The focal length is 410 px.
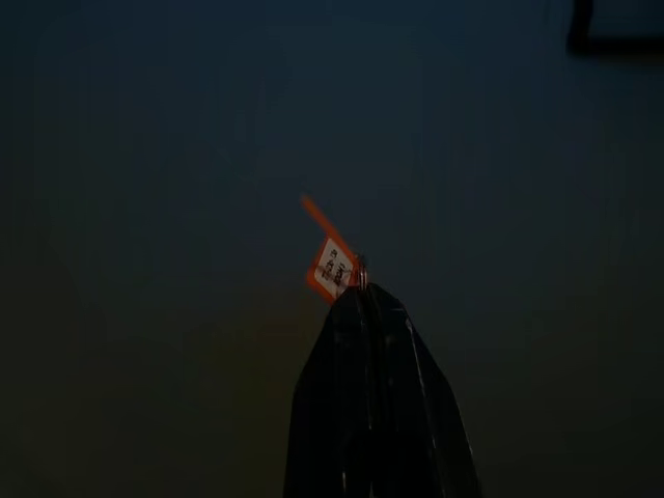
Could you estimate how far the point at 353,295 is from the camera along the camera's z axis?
0.098m

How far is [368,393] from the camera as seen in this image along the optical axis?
0.071 meters

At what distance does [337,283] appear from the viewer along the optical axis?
4.78 inches

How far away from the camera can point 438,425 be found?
0.068 metres

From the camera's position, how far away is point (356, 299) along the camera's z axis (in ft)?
0.317

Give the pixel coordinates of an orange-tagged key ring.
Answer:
(334, 266)

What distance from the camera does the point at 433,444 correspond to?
6.5cm

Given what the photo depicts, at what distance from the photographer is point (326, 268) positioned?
0.127m

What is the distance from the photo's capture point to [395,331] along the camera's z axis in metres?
0.083
